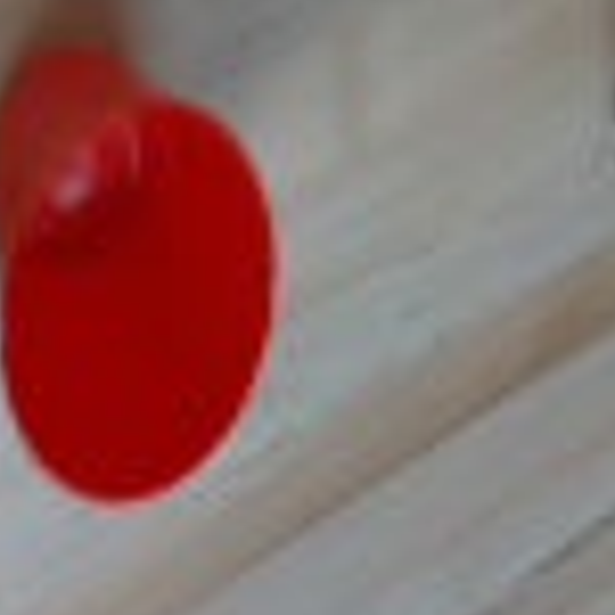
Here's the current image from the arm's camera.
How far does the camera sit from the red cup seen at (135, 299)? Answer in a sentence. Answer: The camera depth at the red cup seen at (135, 299) is 31.2cm.
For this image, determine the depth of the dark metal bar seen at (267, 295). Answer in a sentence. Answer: I don't see any dark metal bar in this image.
